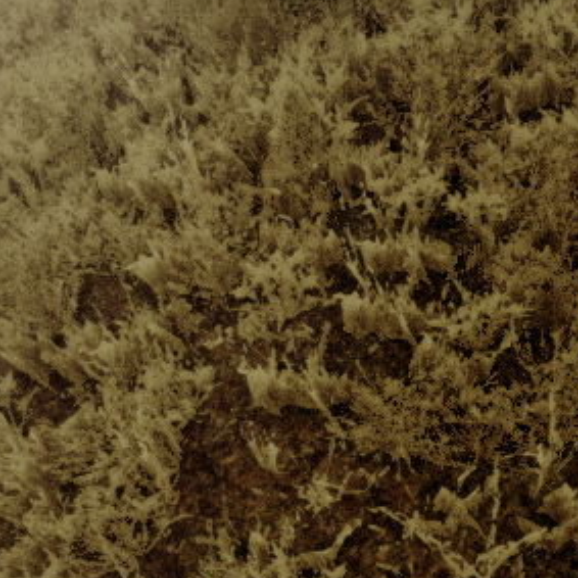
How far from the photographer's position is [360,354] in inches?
129

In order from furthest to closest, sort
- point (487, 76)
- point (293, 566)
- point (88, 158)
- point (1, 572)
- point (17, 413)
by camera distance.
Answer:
point (88, 158)
point (487, 76)
point (17, 413)
point (1, 572)
point (293, 566)

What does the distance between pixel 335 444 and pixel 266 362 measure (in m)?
0.60

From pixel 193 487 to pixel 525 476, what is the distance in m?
1.50

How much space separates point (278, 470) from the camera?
3.02 metres

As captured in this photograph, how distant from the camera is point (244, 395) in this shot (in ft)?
10.8

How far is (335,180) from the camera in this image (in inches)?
145

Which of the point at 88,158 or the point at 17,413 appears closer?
the point at 17,413

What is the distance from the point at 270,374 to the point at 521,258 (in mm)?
1337

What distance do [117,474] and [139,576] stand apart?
1.38 ft

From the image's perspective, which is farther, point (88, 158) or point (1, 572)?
point (88, 158)

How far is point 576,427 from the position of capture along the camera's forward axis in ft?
8.63

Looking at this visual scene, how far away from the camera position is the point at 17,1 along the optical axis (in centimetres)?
525

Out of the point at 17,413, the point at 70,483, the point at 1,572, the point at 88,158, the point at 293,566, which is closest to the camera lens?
the point at 293,566

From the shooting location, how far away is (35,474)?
3.03m

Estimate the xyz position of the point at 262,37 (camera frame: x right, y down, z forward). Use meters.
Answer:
(-0.17, -1.68, 4.46)

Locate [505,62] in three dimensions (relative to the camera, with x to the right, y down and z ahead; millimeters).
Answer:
(1428, -1477, 4288)

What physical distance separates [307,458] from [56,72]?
9.57ft

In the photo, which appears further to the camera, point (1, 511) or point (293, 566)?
point (1, 511)

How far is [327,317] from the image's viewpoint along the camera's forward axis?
346 cm

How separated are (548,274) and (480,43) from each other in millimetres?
2059

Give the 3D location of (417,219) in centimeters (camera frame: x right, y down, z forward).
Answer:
(73, -38, 364)

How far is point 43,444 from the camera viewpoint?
3199 millimetres
